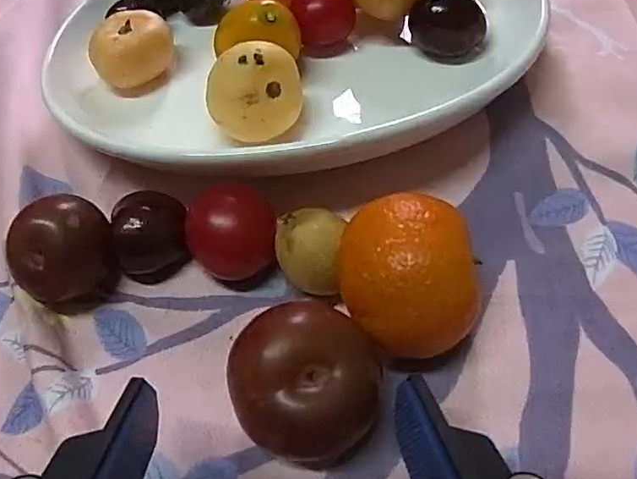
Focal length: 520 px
Prompt: In a horizontally flipped copy of this photo, which side would the orange near (408, 273) be on compared with the dark plum, right or left?
A) right
B) left
Response: B

Prompt: To make the orange near (408, 273) bump the dark plum by a sideways shove, should the shove go rightward or leftward, as the camera sees it?
A) rightward
B) leftward
Response: B

Prompt: In top-left-origin pixel coordinates, would checking whether the y of the orange near (408, 273) is below the y of the dark plum numerically return true?
A) yes
B) no
Response: A

Prompt: If fog creeps into the image from the bottom edge, which of the dark plum or the orange near (408, 273) is swallowed first?
A) the orange
B) the dark plum
Response: B

